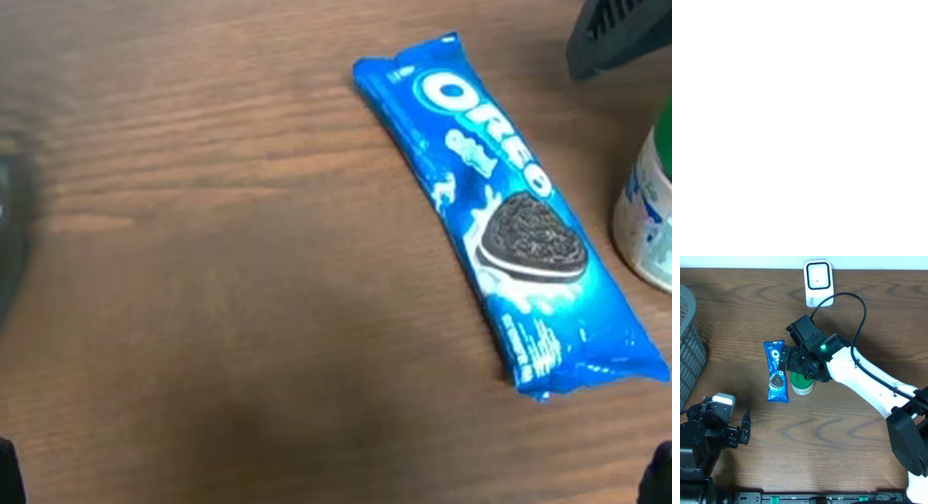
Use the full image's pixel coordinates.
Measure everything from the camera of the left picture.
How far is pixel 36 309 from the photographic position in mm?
291

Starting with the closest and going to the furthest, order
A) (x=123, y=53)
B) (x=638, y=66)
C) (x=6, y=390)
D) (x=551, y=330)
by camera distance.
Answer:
(x=551, y=330)
(x=6, y=390)
(x=638, y=66)
(x=123, y=53)

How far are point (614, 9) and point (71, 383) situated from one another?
24.8 cm

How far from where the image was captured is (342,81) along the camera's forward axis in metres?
0.360

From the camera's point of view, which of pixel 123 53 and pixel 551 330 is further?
pixel 123 53

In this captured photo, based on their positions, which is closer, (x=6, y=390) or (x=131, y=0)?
(x=6, y=390)

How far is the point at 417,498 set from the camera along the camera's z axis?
0.239 m

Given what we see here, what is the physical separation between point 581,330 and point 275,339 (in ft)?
0.399

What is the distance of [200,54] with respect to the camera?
380 millimetres

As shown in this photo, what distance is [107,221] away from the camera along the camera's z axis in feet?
1.038

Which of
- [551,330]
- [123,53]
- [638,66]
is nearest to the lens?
[551,330]

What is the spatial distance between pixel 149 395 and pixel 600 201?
220 millimetres

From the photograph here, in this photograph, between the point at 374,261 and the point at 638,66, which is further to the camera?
the point at 638,66

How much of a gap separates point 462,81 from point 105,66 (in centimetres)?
21.0

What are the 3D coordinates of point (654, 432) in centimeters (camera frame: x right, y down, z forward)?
(12.0, 6.8, 24.7)

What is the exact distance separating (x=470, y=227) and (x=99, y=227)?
0.176 meters

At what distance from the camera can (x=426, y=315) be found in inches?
10.97

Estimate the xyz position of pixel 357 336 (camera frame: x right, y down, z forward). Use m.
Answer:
(0.009, 0.035, 0.276)

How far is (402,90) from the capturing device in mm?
315

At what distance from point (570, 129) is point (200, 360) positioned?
215mm

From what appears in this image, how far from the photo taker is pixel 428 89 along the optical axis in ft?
1.015

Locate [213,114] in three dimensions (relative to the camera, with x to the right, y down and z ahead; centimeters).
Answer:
(-6.6, -7.4, 35.2)

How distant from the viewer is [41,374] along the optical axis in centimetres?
27.4
